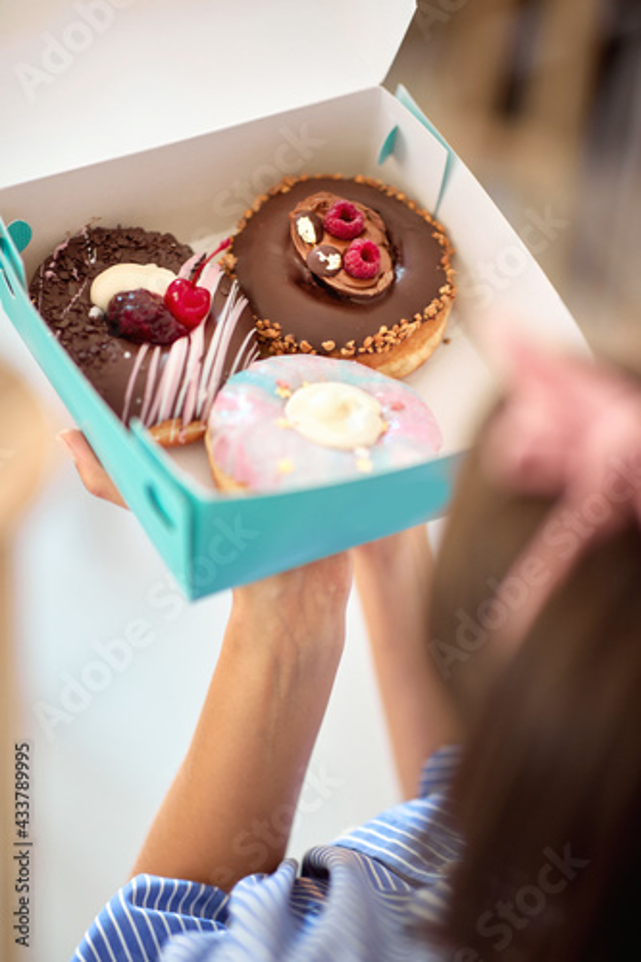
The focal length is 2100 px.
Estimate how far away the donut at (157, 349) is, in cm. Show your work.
Opposite edges: (30, 299), (246, 299)
Physical size ≈ 8.0 cm
Size in the image = 246 − 30 = 216 px
Depth = focal length × physical size / size in the image = 2100 × 8.0 / 216 = 77.8 cm
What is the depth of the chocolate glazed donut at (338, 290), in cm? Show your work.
Opposite edges: (225, 273), (454, 273)
Physical size ≈ 8.8 cm
Size in the image = 454 − 225 = 229 px
Depth = focal length × physical size / size in the image = 2100 × 8.8 / 229 = 80.7 cm
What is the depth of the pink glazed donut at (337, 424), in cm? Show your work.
Opposite edges: (205, 448), (428, 408)
Physical size ≈ 8.1 cm
Size in the image = √((428 − 205)² + (448 − 408)²) = 227 px
Depth = focal length × physical size / size in the image = 2100 × 8.1 / 227 = 74.9 cm
